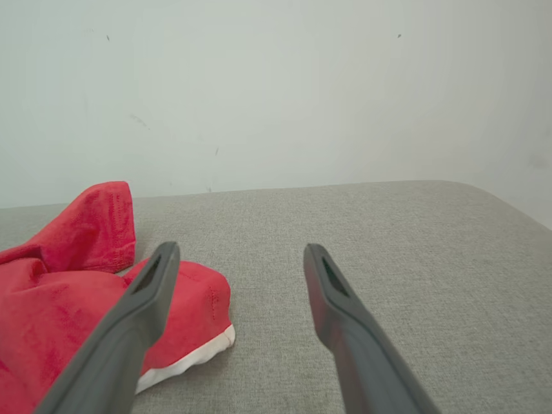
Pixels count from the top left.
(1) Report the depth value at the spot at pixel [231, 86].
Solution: From where the picture was taken, the spot at pixel [231, 86] is about 63.0 centimetres away.
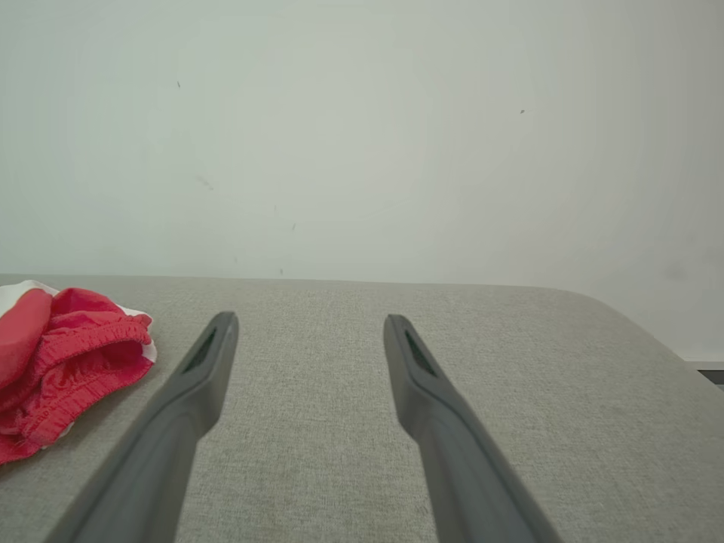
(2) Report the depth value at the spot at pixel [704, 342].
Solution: From where the picture was taken, the spot at pixel [704, 342] is about 81.9 centimetres away.
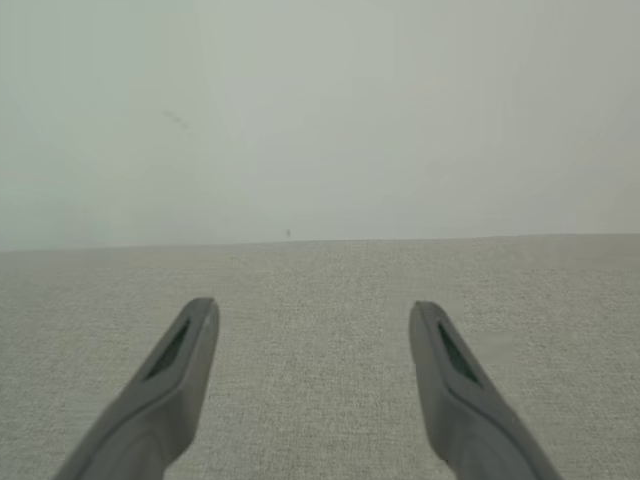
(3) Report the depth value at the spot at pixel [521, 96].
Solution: From where the picture was taken, the spot at pixel [521, 96] is about 60.4 centimetres away.
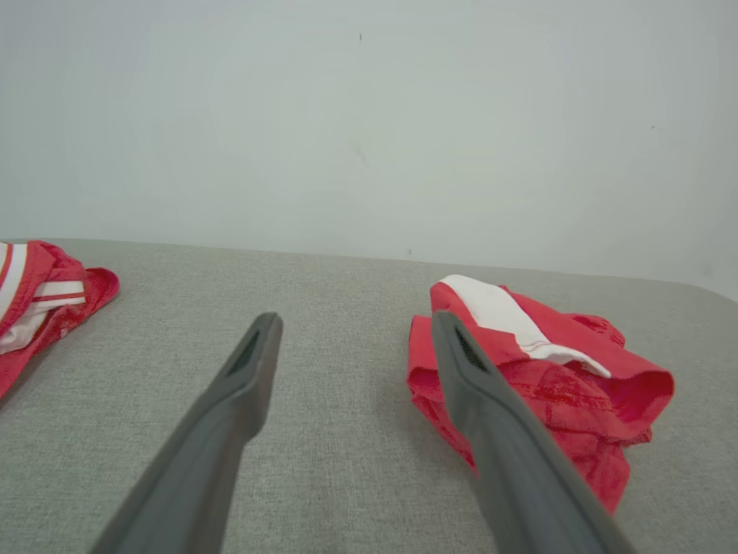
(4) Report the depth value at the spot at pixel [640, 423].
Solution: From where the picture was taken, the spot at pixel [640, 423] is about 19.6 centimetres away.
